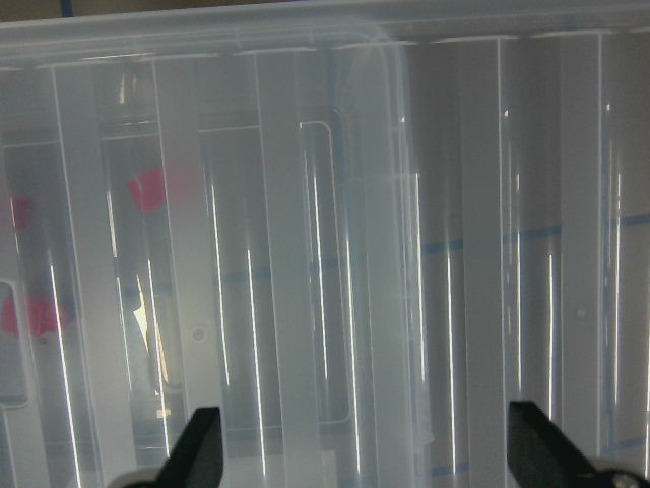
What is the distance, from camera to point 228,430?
33.4 centimetres

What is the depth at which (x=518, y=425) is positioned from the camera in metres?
0.14

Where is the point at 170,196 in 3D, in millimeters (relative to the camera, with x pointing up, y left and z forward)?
(32, 108, 324)

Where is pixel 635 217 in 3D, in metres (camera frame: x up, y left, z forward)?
(0.027, -0.312, 0.477)

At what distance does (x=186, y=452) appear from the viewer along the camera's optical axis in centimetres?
11.7

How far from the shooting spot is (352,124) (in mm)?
321

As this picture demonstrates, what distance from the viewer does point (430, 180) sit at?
0.47 metres

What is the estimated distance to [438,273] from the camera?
48.0 centimetres

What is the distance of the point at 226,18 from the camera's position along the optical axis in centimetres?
28.7

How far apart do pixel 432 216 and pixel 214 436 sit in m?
0.37

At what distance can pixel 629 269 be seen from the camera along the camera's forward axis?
0.48 metres

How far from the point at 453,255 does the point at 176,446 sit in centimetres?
39.6

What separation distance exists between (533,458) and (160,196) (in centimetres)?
27.5

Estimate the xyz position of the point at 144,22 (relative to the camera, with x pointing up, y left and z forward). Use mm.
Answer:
(134, 111, 287)

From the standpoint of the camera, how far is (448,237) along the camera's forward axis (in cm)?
47.6
